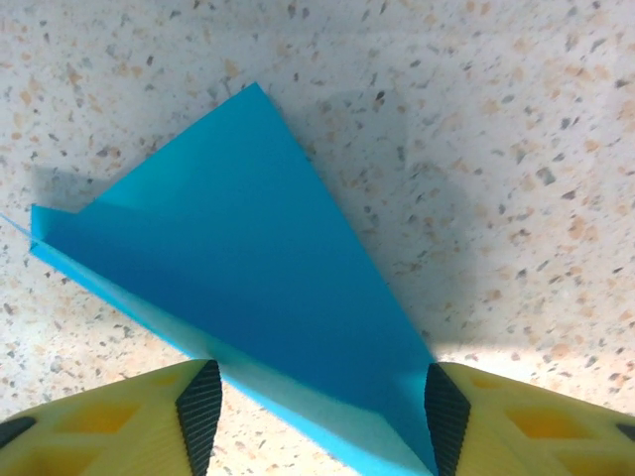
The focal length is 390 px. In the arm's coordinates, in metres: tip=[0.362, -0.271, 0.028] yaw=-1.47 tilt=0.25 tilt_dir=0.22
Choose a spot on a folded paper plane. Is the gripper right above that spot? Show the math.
Folded paper plane: pixel (248, 298)
Where the gripper would land: (323, 361)
Gap right in the image ≈ -0.019 m
Gap up in the image ≈ 0.017 m
Image right, in the arm's axes = (cos(yaw), sin(yaw)) = (cos(-1.47), sin(-1.47)) = (0.101, -0.995)
Image up, in the arm's axes = (-sin(yaw), cos(yaw)) = (0.995, 0.101)
Move = gap right · image right + gap up · image up = -0.019 · (0.101, -0.995) + 0.017 · (0.995, 0.101) = (0.015, 0.021) m
Goal = tip + move = (0.362, -0.271) + (0.015, 0.021) = (0.377, -0.250) m
Distance to move = √(0.015² + 0.021²) = 0.026 m
Lined up (within 0.02 m)? 0.026 ≥ 0.02, so no
